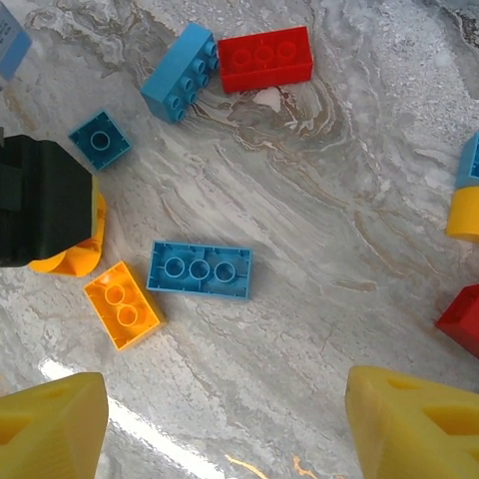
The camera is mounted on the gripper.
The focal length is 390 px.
The distance from the camera to the blue three-stud brick at pixel (201, 269) comes out to 24.8 centimetres.
The left/right gap between the gripper fingers and the small orange brick at pixel (123, 304) measures 6.3 centimetres left.
The lateral shift required before the jaws line up with the blue three-stud brick at pixel (201, 269) is 1.4 centimetres left.
